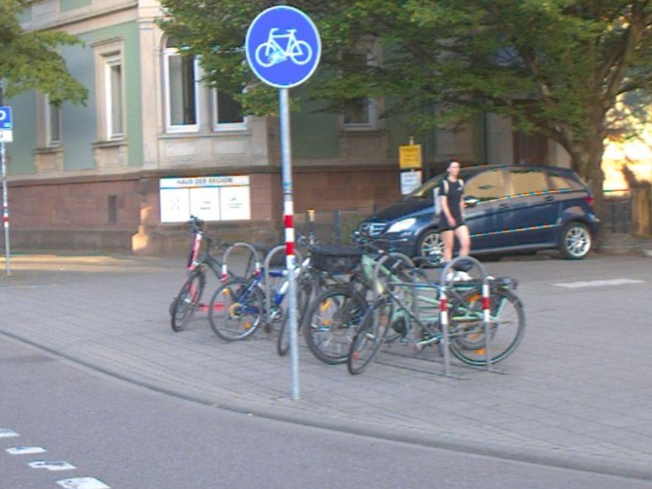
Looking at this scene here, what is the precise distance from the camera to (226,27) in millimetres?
28586

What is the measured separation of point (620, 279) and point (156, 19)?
14744 mm

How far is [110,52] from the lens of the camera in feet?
115

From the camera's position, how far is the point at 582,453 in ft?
29.4

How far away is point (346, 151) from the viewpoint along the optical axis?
34.1 metres

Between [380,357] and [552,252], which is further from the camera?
[552,252]

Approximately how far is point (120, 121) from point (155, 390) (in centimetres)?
2400

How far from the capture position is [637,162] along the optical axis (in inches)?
1588

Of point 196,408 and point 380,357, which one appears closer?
point 196,408

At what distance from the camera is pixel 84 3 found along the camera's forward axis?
3596cm

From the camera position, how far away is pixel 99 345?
15.8 meters

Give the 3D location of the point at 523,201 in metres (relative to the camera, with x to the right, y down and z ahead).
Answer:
(3.32, -0.70, 24.46)

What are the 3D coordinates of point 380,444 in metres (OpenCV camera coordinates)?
(0.36, 1.28, 9.68)

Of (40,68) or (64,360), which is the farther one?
(40,68)

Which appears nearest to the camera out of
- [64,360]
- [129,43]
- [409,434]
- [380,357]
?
[409,434]

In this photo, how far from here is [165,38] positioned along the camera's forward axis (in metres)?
31.9

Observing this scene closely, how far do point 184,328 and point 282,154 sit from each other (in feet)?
55.5

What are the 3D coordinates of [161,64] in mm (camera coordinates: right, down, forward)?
(-3694, -3841, 31903)

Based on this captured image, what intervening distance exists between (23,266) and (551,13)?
13256 mm

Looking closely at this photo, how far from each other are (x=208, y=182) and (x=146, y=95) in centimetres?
236

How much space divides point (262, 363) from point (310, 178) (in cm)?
2000

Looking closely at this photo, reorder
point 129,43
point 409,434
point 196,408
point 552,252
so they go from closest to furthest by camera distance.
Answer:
1. point 409,434
2. point 196,408
3. point 552,252
4. point 129,43

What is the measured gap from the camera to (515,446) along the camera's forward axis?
925 centimetres
